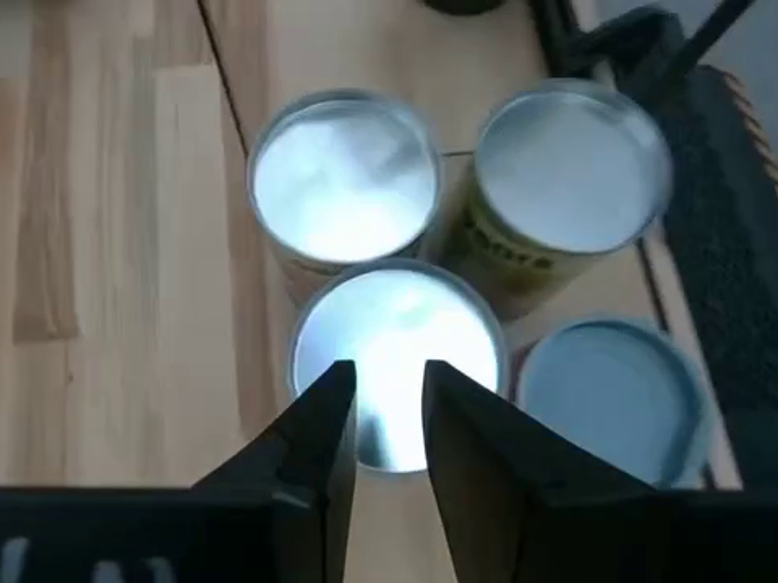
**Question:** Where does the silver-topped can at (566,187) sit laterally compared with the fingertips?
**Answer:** 0.068 metres to the right.

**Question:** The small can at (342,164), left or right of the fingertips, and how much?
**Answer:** Estimate: 0.010 metres to the left.

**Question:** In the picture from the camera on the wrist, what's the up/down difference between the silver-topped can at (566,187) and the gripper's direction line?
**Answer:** Moving 0.027 metres up aligns it.

